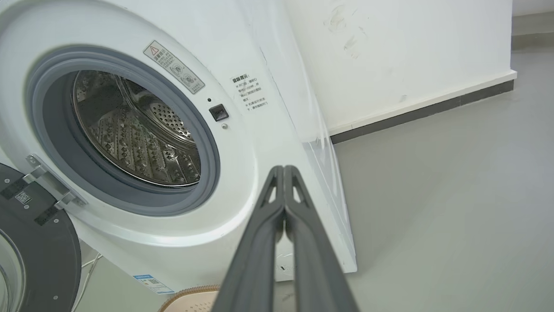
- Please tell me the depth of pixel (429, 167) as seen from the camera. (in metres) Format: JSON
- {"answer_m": 0.716}
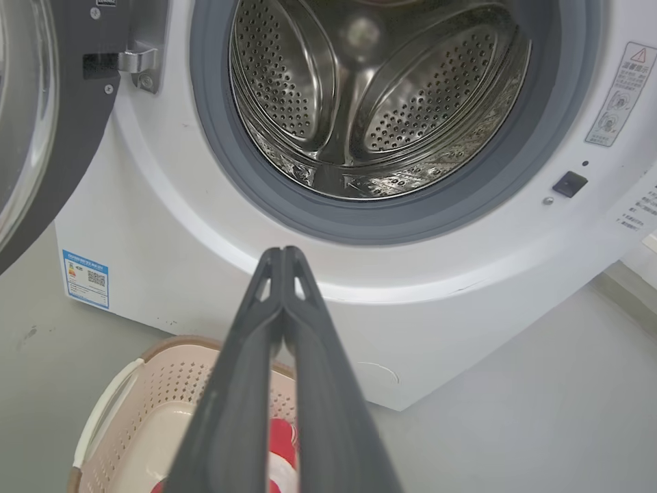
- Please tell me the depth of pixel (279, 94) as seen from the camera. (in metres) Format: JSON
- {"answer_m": 0.670}
